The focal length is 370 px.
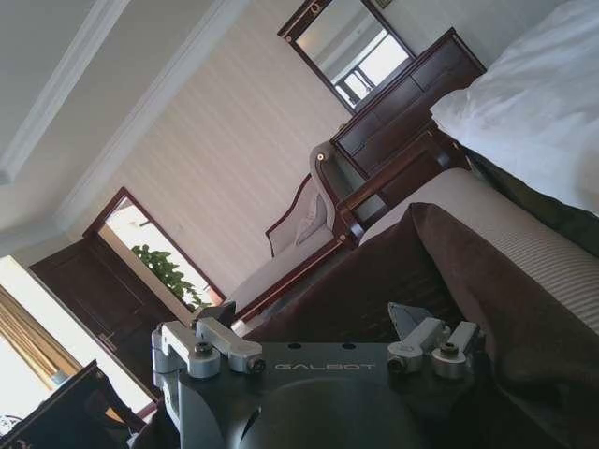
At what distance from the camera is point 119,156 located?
12.935 ft

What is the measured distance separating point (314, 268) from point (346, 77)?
1697 mm

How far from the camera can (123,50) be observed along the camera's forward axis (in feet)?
9.38

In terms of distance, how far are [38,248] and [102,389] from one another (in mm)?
2529

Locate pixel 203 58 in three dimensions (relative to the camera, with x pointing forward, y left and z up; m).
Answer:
(3.450, 0.863, 1.598)

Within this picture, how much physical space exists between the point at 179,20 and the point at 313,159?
1.68 meters

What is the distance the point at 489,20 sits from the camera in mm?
2863

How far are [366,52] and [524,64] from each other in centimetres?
264.8

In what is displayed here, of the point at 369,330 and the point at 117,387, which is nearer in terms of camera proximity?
the point at 369,330

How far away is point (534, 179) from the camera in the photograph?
359 mm

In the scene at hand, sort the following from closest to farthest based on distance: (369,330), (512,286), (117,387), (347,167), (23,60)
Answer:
(512,286) → (369,330) → (23,60) → (347,167) → (117,387)

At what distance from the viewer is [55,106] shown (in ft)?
9.23

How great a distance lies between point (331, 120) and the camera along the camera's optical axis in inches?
131.80

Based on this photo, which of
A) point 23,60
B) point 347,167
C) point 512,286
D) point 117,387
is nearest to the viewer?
point 512,286

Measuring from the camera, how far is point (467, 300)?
0.614ft

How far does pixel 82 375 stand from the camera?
2.14 meters

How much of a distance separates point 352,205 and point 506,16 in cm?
244.0

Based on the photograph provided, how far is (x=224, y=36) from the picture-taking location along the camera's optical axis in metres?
3.35

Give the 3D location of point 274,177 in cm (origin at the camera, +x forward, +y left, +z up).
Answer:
(362.3, 19.9, 49.3)

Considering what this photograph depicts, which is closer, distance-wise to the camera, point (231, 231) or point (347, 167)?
point (347, 167)

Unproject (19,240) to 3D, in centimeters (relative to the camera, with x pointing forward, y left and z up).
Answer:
(385.8, 292.5, -14.6)

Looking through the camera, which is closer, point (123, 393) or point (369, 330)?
point (369, 330)

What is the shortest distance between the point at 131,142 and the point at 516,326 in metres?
4.25
